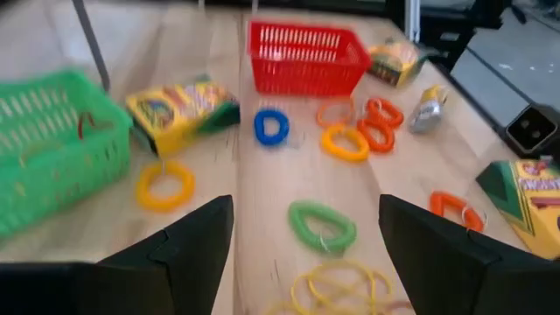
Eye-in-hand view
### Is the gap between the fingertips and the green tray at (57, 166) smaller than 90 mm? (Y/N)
N

